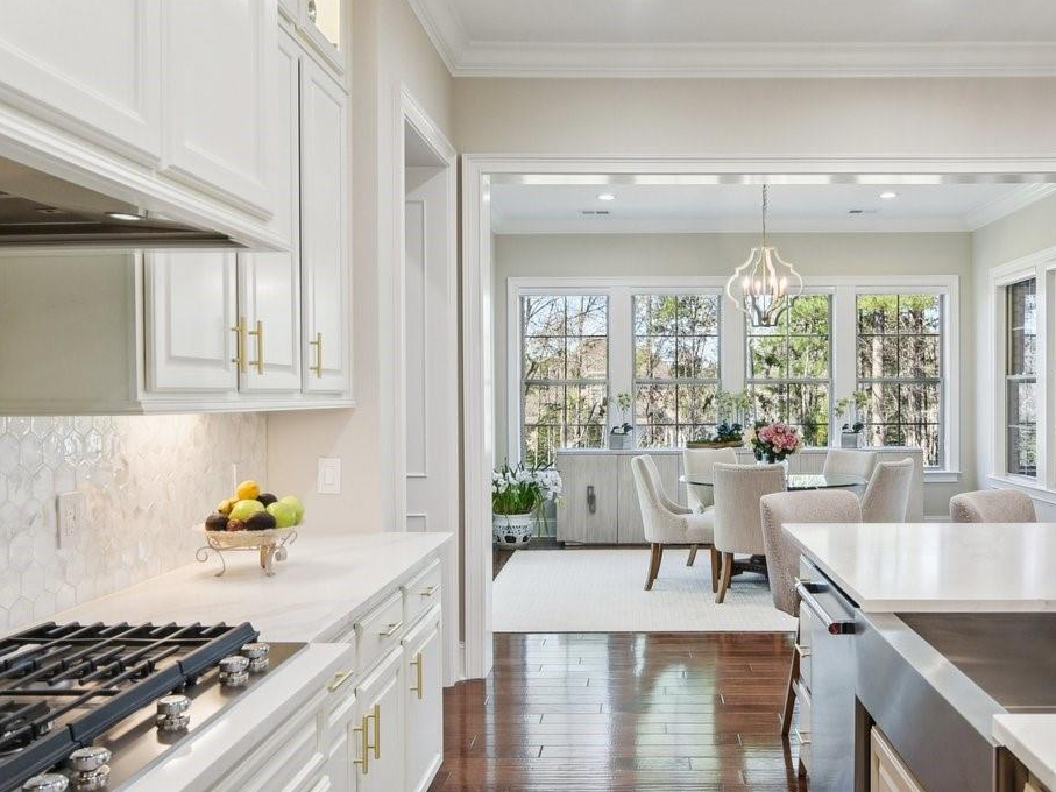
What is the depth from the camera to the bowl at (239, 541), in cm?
262.0
